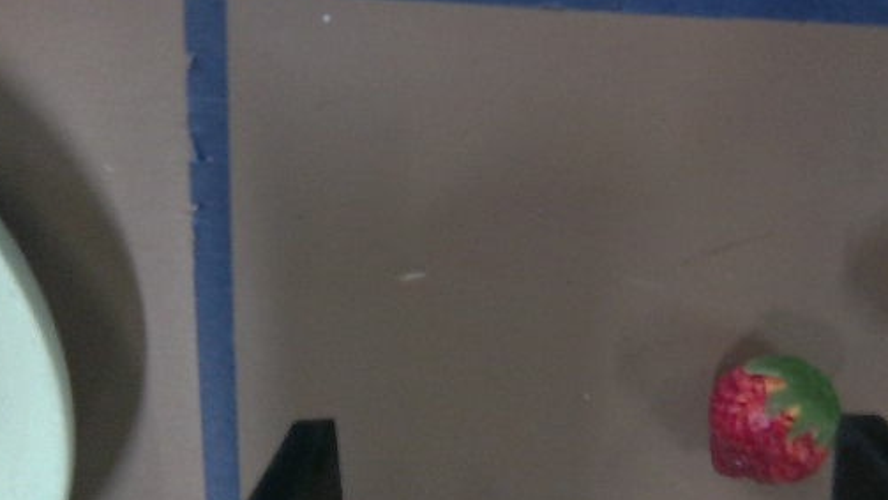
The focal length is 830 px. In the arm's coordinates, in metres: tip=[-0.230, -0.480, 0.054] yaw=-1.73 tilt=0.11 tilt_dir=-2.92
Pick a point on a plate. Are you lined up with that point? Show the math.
Plate: pixel (9, 428)
Where the gripper would land: (564, 316)
Offset right in the picture ≈ -0.141 m
Offset up in the picture ≈ -0.023 m
Picture right, in the arm's axes = (cos(yaw), sin(yaw)) = (cos(-1.73), sin(-1.73)) = (-0.159, -0.987)
Picture up, in the arm's axes = (-sin(yaw), cos(yaw)) = (0.987, -0.159)
Move = offset right · picture right + offset up · picture up = -0.141 · (-0.159, -0.987) + (-0.023) · (0.987, -0.159) = (0.000, 0.143) m
Target = tip + move = (-0.230, -0.480) + (0.000, 0.143) = (-0.230, -0.337) m
Length of the move = √(0.000² + 0.143²) = 0.143 m
Lined up (within 0.02 m)? 0.143 ≥ 0.02, so no
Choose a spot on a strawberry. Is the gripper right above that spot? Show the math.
Strawberry: pixel (775, 407)
Where the gripper would land: (564, 316)
Offset right in the picture ≈ 0.050 m
Offset up in the picture ≈ -0.016 m
Picture right, in the arm's axes = (cos(yaw), sin(yaw)) = (cos(-1.73), sin(-1.73)) = (-0.159, -0.987)
Picture up, in the arm's axes = (-sin(yaw), cos(yaw)) = (0.987, -0.159)
Move = offset right · picture right + offset up · picture up = 0.050 · (-0.159, -0.987) + (-0.016) · (0.987, -0.159) = (-0.024, -0.047) m
Target = tip + move = (-0.230, -0.480) + (-0.024, -0.047) = (-0.254, -0.527) m
Length of the move = √((-0.024)² + (-0.047)²) = 0.053 m
Lined up (within 0.02 m)? 0.053 ≥ 0.02, so no
